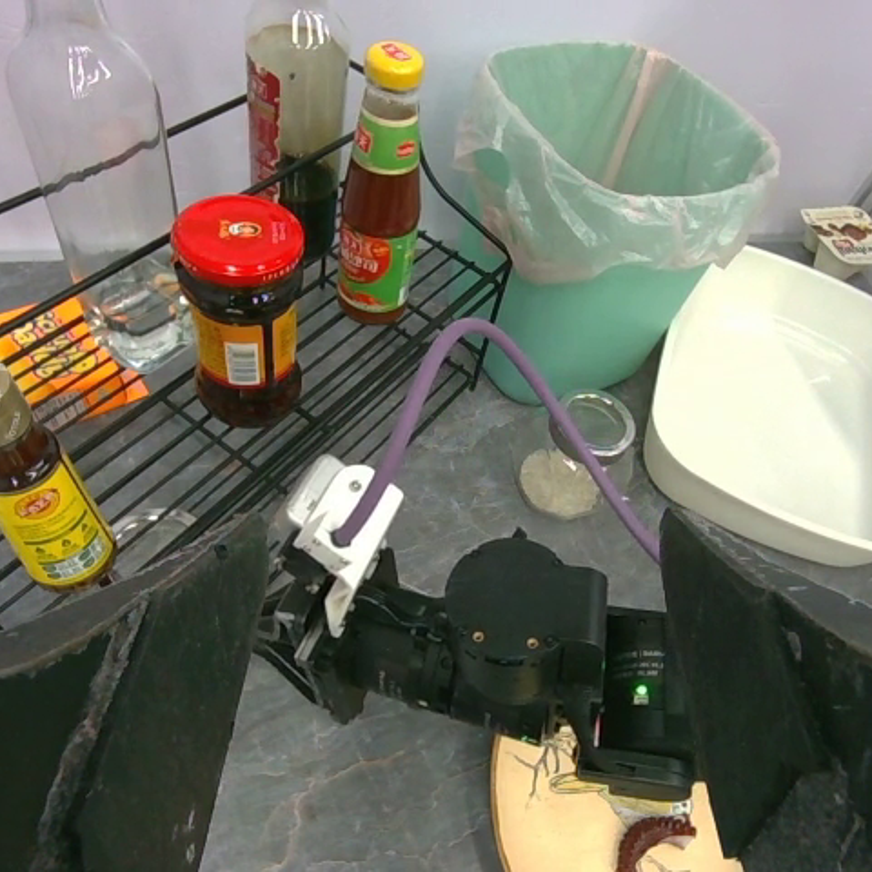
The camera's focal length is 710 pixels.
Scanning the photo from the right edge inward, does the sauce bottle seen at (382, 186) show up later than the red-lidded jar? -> no
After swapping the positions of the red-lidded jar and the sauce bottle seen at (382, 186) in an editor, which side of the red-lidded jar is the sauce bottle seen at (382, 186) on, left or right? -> left
